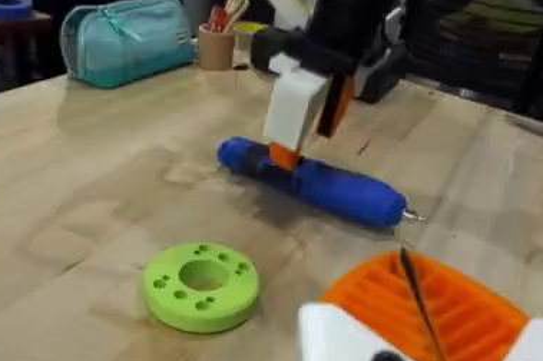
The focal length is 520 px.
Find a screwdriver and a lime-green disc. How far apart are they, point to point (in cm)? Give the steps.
Screwdriver: at (334, 189), depth ≈ 52.2 cm
Lime-green disc: at (201, 281), depth ≈ 42.3 cm
Difference in the image plane ≈ 14.6 cm
Depth difference = 52.2 − 42.3 = 9.9 cm
Distance = √(difference in the image plane² + depth difference²) = √(14.6² + 9.9²) = 17.6 cm
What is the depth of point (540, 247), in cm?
55.1
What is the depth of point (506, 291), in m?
0.481
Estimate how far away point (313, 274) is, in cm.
46.0
